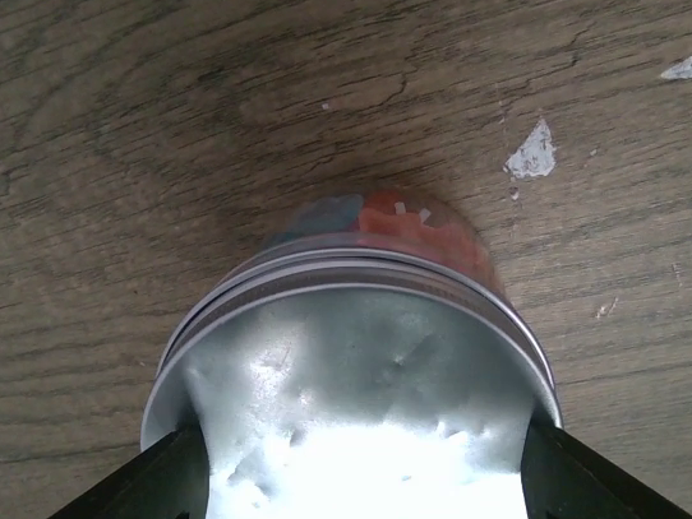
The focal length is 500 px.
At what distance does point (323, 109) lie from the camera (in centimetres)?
14.1

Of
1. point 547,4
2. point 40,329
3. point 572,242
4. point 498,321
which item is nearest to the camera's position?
point 498,321

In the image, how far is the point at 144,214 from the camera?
0.517ft

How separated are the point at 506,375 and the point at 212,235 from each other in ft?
0.34

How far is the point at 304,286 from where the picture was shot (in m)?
0.09

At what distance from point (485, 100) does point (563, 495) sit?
10.1 cm

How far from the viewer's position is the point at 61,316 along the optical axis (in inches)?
6.87

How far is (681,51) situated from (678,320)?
0.262 feet

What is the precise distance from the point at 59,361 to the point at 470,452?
155 millimetres

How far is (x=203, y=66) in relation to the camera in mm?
140

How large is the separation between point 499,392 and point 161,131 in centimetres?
11.8

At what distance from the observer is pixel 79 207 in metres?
0.16

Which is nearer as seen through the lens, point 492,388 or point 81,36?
point 492,388

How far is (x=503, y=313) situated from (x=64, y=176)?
13.6cm

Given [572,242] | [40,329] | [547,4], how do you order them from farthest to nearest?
[40,329]
[572,242]
[547,4]

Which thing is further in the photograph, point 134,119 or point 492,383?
point 134,119

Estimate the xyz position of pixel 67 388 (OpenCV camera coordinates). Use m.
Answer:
(-0.103, 0.048, 0.185)

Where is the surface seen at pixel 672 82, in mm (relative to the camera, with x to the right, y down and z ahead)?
(86, -47, 129)

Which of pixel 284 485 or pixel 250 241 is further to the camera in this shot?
pixel 250 241

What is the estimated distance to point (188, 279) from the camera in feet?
0.54

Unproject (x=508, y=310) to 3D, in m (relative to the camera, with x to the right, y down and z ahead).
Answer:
(0.031, 0.010, 0.094)

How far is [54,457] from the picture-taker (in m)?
0.20

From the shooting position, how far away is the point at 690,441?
168 millimetres
